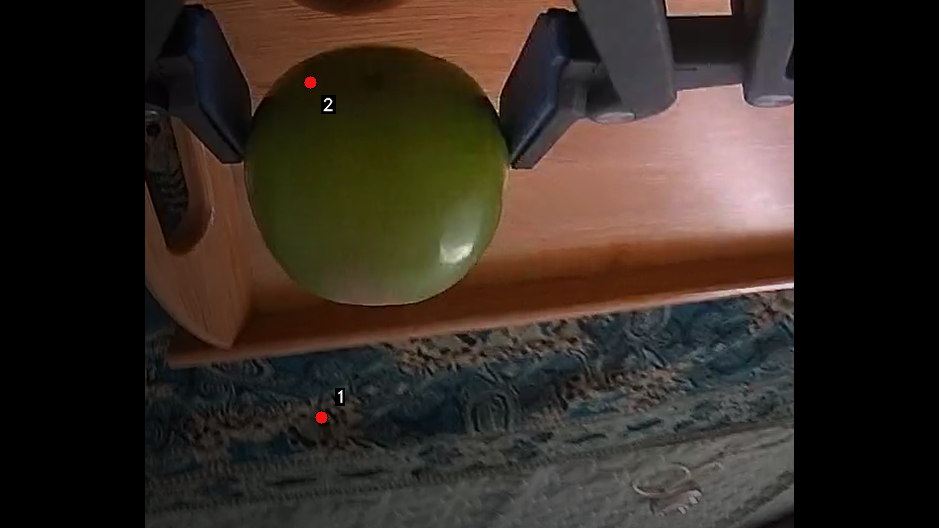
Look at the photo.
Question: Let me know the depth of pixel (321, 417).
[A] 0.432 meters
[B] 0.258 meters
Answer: [A] 0.432 meters

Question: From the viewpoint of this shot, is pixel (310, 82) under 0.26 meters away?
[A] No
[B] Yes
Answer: [B] Yes

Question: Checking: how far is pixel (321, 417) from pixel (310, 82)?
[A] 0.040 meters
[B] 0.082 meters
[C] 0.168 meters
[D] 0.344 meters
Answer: [D] 0.344 meters

